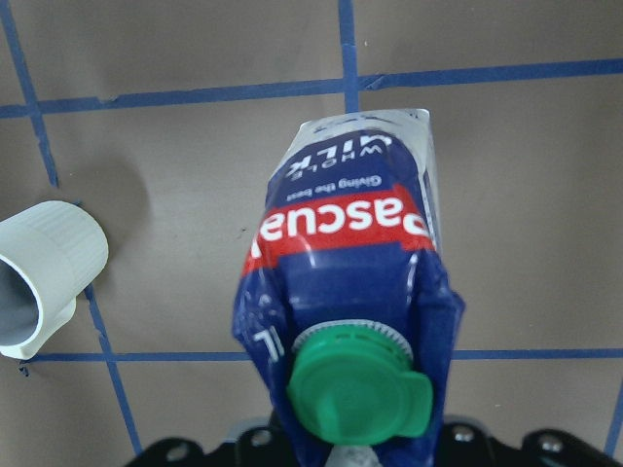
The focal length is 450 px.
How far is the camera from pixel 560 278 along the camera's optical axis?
0.368 metres

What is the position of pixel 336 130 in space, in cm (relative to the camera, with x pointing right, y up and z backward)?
(0.9, 4.0, -17.4)

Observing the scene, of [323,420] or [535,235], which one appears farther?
[535,235]

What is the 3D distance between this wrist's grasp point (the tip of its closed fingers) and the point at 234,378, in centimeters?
30.5

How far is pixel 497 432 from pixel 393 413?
39.3cm

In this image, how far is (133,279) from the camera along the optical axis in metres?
0.405

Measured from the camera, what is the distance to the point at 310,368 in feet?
0.363

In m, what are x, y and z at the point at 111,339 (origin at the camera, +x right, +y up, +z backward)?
(-0.194, -0.101, -0.434)

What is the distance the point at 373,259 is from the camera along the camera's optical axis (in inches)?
4.70

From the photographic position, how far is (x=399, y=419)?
0.363 feet

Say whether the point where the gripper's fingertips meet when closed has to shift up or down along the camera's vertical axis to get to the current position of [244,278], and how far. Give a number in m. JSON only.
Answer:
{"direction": "up", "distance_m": 0.045}

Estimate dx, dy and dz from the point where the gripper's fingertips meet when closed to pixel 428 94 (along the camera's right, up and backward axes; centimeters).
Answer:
(7.0, 15.6, -16.1)

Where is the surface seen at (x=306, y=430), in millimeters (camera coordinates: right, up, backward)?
(-2, -51, -117)

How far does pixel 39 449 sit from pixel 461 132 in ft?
1.810

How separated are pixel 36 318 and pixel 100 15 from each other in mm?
233

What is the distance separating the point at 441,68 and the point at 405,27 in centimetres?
3.7

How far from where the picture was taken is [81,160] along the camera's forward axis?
363 millimetres

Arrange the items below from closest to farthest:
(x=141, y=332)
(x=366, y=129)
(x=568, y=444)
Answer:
1. (x=568, y=444)
2. (x=366, y=129)
3. (x=141, y=332)

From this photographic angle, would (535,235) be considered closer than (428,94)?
No

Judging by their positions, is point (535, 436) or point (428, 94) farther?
point (428, 94)

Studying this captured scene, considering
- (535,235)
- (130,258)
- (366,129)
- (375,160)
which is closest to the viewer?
(375,160)

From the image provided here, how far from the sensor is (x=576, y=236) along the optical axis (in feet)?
1.158

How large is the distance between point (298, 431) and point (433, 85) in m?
0.269

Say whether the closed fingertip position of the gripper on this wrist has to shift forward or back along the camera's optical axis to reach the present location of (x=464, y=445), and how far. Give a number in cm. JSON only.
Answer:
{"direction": "back", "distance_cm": 5.3}

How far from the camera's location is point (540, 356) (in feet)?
1.310

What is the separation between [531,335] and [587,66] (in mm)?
219

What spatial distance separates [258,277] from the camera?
12.2 centimetres
